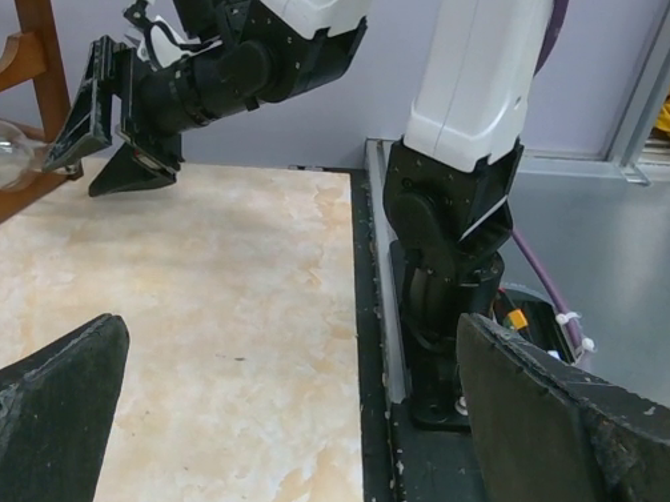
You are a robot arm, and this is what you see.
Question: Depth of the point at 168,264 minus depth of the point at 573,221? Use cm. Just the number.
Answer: -11

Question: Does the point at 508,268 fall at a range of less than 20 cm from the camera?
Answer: no

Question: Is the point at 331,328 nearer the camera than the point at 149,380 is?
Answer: no

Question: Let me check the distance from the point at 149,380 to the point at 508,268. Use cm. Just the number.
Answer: 32

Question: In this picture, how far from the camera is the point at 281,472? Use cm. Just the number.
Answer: 34

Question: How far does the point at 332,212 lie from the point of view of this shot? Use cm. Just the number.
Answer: 58

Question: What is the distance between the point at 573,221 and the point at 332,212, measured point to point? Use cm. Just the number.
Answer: 25

